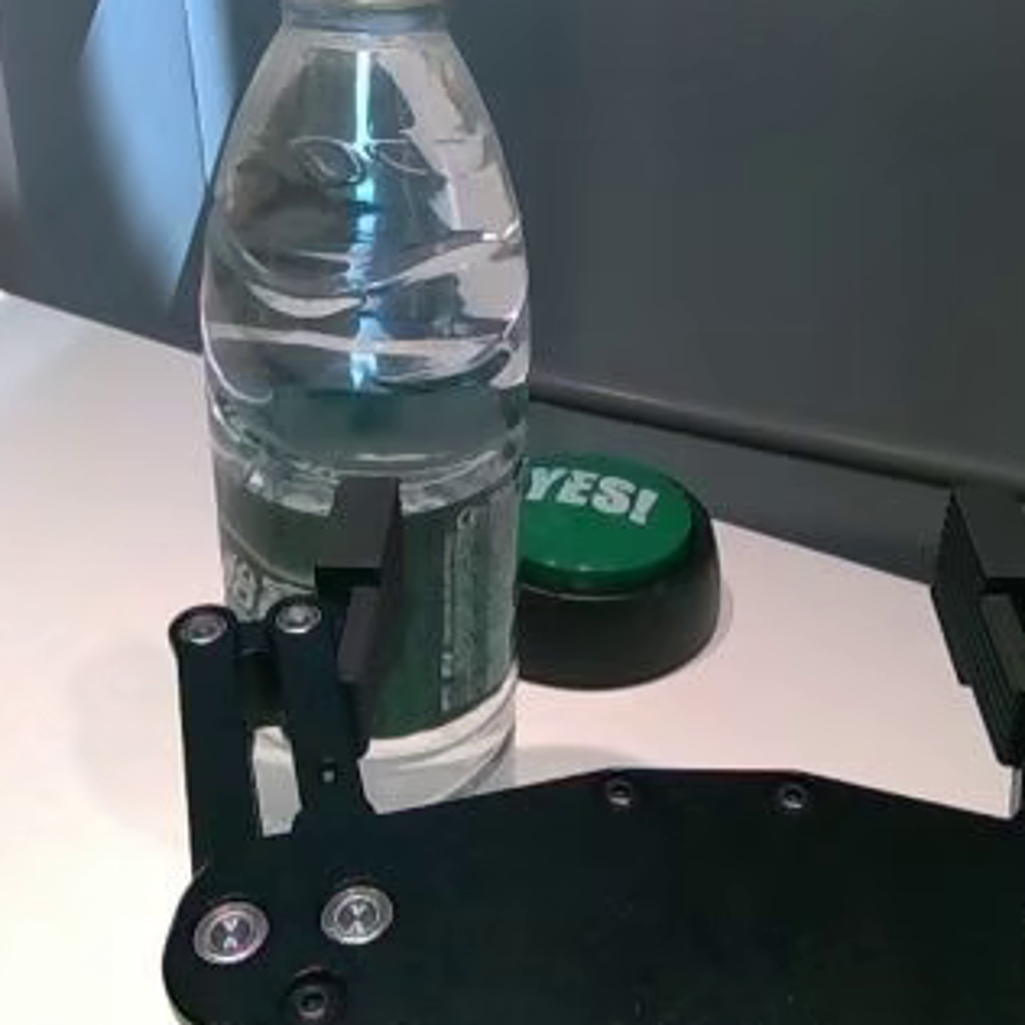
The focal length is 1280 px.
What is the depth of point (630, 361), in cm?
99.3
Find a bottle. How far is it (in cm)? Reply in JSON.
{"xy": [368, 283], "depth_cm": 19.9}
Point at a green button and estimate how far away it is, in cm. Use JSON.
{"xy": [604, 523], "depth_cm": 37.0}
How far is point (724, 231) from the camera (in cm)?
91.9
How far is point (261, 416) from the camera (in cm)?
20.9
